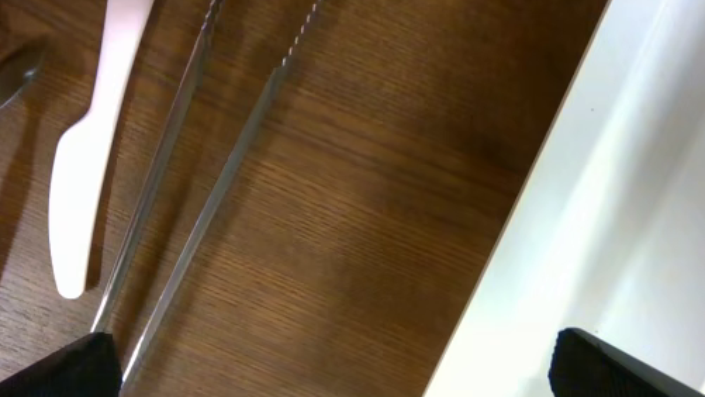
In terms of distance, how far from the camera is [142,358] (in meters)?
0.204

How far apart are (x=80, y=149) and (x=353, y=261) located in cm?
12.8

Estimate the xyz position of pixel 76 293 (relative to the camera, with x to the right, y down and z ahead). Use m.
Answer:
(-0.122, 0.042, 0.198)

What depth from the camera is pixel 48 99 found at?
0.192 m

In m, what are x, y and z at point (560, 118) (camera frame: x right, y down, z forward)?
(0.068, -0.026, 0.152)

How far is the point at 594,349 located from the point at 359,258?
5.03 inches

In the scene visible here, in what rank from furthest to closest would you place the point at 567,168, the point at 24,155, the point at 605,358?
1. the point at 24,155
2. the point at 567,168
3. the point at 605,358

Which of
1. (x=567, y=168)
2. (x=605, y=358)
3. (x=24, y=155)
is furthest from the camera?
(x=24, y=155)

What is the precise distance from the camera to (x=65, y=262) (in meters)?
0.196

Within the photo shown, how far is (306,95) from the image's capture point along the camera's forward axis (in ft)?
0.647

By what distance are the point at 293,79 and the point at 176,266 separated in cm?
9.7

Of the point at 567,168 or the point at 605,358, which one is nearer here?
the point at 605,358

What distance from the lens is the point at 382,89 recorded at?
0.198 m

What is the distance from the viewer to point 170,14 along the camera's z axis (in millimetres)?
191

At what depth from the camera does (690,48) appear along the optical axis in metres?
0.202

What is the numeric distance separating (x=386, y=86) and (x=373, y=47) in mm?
18

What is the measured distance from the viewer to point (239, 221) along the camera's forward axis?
200mm

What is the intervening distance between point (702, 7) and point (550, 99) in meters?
0.076

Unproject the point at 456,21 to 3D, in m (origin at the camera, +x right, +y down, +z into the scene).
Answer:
(0.045, -0.076, 0.197)

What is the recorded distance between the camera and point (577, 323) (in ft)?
0.690

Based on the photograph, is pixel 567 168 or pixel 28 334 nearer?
pixel 567 168

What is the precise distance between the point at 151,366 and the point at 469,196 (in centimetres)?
16.2

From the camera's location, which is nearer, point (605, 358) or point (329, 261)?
point (605, 358)
